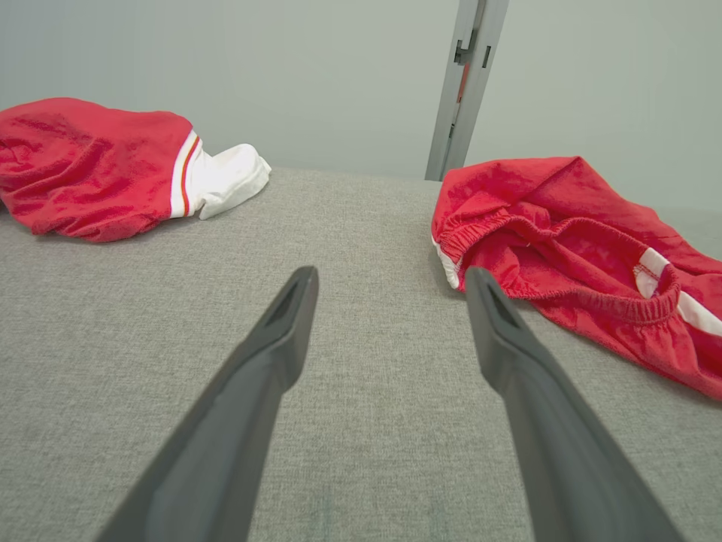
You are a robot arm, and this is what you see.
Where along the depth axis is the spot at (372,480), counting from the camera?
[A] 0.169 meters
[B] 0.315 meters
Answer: A
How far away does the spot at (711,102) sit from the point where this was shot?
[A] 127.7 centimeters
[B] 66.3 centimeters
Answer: B
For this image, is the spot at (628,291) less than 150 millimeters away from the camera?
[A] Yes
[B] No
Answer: B
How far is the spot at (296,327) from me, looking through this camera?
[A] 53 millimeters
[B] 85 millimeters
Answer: B
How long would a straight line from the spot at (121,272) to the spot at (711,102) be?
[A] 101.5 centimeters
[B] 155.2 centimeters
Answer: A
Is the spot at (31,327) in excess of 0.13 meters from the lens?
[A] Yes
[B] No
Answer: A
